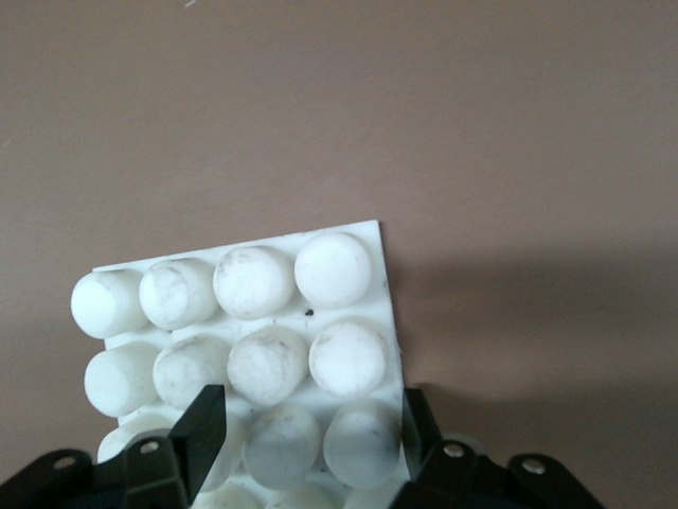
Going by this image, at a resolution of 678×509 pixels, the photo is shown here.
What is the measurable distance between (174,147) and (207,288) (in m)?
0.06

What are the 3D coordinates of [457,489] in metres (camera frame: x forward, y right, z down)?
(0.093, 0.027, 0.054)

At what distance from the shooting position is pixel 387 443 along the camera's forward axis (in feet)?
0.49

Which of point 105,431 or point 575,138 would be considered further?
point 105,431

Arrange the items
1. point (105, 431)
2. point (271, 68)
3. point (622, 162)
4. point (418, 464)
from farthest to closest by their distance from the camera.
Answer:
point (105, 431)
point (271, 68)
point (622, 162)
point (418, 464)

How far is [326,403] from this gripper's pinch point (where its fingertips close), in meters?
0.005

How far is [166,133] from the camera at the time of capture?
0.18 metres

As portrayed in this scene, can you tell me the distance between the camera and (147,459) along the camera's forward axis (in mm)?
107

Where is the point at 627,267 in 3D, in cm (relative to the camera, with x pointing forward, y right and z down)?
(14.2, 10.0, 0.4)

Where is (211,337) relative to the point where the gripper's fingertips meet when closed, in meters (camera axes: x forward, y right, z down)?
(0.009, -0.044, -0.025)

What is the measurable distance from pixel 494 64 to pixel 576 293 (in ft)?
0.29

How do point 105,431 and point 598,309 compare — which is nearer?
point 598,309

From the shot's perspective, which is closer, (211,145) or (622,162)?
(622,162)

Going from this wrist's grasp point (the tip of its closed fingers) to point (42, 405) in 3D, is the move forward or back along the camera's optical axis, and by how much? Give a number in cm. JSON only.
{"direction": "forward", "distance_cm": 3.0}

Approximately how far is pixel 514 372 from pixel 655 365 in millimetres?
47

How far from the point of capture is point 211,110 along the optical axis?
0.564ft

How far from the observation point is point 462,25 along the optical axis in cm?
15.0

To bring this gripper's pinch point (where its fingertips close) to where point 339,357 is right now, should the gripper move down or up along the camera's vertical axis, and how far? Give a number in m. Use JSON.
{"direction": "up", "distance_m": 0.023}

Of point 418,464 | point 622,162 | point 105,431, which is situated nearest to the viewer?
point 418,464

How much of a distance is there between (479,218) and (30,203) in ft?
0.67

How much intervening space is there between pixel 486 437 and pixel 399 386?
3.8 cm

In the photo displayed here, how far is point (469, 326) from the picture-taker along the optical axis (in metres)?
0.15

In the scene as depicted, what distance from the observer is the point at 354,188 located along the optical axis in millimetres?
160

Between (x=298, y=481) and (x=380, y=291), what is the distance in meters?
0.08

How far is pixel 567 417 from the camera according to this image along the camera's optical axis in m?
0.15

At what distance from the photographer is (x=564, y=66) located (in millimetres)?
144

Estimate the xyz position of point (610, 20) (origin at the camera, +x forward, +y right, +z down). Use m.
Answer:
(0.140, 0.093, -0.081)
